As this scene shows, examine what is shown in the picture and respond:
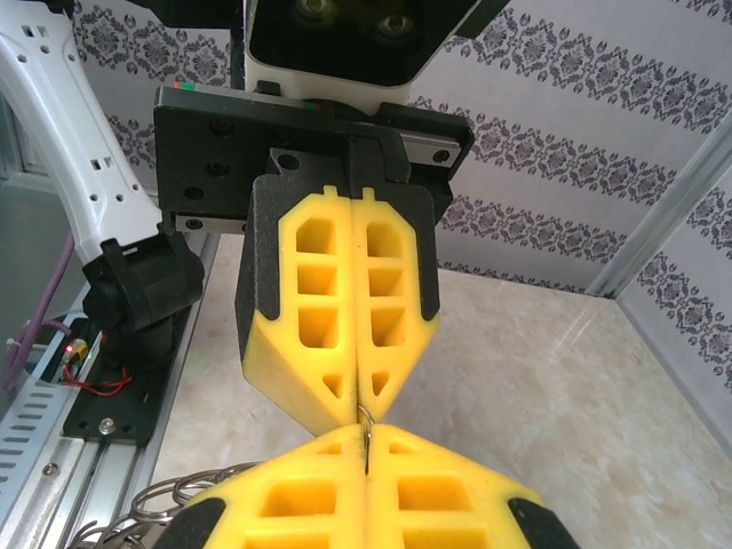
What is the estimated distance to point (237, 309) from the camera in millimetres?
141

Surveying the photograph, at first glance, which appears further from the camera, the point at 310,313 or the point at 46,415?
the point at 46,415

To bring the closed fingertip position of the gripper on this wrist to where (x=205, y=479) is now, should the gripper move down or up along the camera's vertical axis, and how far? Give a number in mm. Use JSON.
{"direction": "down", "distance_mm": 135}

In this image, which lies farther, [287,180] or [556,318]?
[556,318]

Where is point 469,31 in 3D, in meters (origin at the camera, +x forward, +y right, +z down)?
(0.107, 0.025, -0.060)

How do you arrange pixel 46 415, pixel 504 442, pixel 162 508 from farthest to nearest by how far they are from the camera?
pixel 504 442 → pixel 46 415 → pixel 162 508

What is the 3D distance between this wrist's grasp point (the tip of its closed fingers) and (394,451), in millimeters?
13

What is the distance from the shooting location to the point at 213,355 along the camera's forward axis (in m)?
0.487

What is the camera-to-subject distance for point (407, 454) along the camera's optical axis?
0.077m

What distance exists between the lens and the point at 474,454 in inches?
19.16

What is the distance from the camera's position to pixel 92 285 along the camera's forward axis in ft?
1.211

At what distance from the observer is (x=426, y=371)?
22.09 inches

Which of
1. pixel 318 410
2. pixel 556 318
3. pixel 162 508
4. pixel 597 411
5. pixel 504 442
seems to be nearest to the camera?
pixel 318 410

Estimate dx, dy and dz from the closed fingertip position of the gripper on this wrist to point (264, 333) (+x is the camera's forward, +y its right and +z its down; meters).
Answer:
(0.012, -0.024, -0.023)

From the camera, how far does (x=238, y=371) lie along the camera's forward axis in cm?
48.0

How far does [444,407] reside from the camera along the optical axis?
52.5 centimetres

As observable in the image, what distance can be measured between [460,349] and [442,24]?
542 mm

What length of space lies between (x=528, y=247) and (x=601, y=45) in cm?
34.2

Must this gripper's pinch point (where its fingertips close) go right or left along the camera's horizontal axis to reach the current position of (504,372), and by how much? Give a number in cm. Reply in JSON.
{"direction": "right", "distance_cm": 18.5}

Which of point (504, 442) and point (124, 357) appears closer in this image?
point (124, 357)

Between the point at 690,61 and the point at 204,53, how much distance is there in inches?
26.36

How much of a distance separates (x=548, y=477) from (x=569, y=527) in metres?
0.053

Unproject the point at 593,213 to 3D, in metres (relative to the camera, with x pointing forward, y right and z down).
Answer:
(0.790, 0.401, -0.117)

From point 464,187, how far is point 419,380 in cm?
34.6

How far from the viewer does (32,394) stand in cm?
39.9

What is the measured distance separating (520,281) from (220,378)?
24.53 inches

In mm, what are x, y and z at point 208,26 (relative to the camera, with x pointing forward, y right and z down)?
(206, -73, -117)
